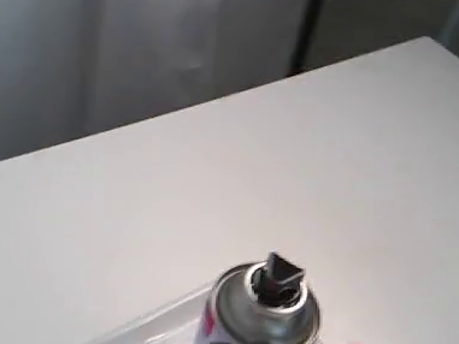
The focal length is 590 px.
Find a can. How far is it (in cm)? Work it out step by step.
Position in the image: (260, 301)
Edge pixels: (204, 311), (320, 313)
Size in the image = sqrt((320 - 204)**2 + (313 - 311)**2) = 116 px
Actual size ~ 5.8 cm
Distance = focal length * actual size / size in the image = 590 * 5.8 / 116 = 29.5 cm
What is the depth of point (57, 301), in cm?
43.5
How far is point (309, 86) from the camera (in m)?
0.689
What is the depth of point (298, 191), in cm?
56.8
